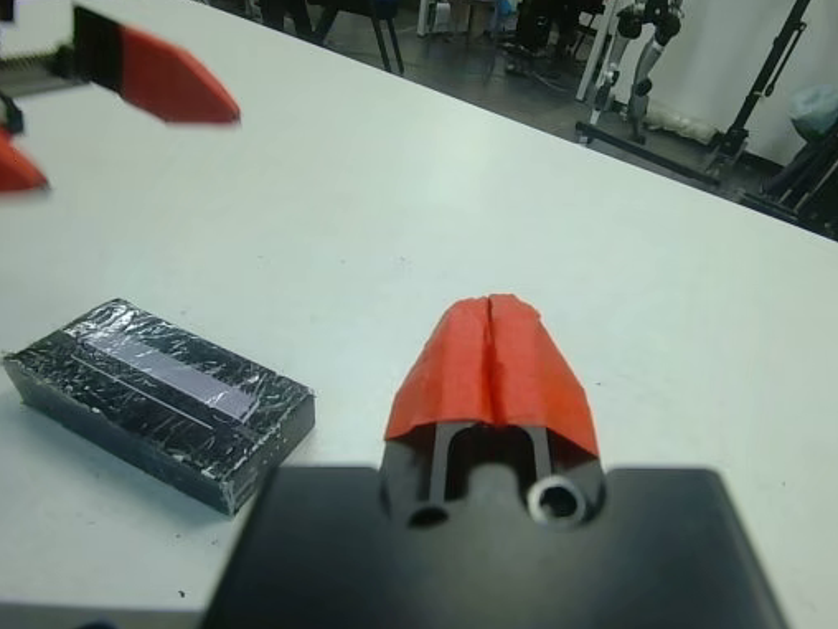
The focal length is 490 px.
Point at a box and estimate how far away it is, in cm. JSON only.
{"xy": [164, 405], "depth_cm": 20.2}
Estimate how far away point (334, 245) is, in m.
0.353
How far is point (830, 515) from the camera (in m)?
0.268
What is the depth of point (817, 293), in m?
0.460
